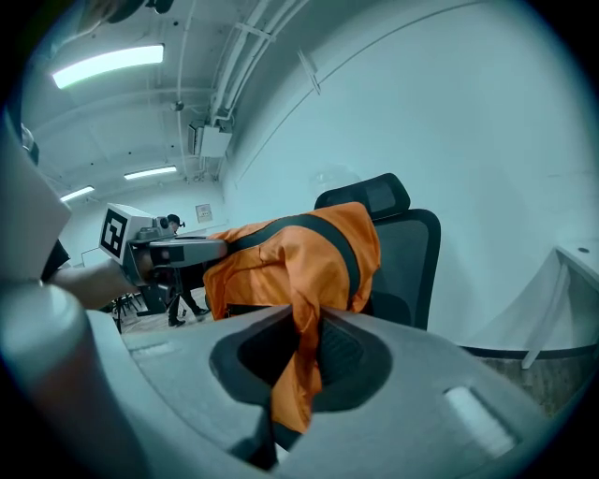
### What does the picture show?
A gripper's-eye view of a room with pale walls, where orange and dark fabric is held in front of a black mesh office chair and another gripper with a square marker is at the left.

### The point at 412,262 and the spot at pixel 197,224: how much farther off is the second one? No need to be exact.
12ft

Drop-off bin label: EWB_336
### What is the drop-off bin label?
EWB_336

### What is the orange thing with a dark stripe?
It is a piece of fabric, possibly a garment.

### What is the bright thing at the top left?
It is a ceiling light.

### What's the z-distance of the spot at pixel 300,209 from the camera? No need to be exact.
5ft

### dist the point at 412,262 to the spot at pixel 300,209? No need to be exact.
4ft

